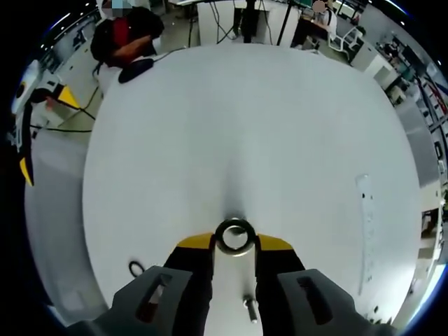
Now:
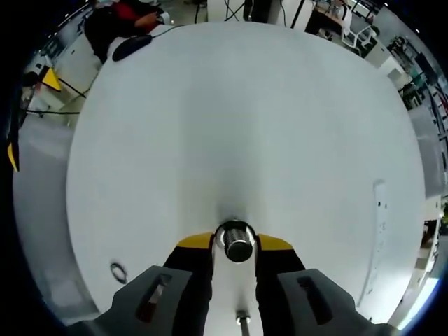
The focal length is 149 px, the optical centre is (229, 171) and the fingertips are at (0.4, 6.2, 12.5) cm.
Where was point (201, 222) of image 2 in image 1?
[204, 223]
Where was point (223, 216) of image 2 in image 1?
[224, 217]
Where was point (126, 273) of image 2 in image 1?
[144, 270]
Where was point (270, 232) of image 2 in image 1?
[268, 232]
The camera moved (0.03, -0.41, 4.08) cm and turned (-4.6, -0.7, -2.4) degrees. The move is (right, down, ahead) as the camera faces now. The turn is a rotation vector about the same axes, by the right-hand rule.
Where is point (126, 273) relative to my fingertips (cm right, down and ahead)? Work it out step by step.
Same point in image 1: (144, 270)
Lens distortion: too large to triangulate
Depth by eye ≈ 13.1 cm
Right of the camera ≈ -14.2 cm
Down from the camera ≈ 14.1 cm
From the fingertips = (right, down, depth) − fingertips = (-14.2, 14.1, 13.1) − (0.4, 6.2, 12.5) = (-14.6, 7.9, 0.6) cm
Would closing now pinch that exact spot? no
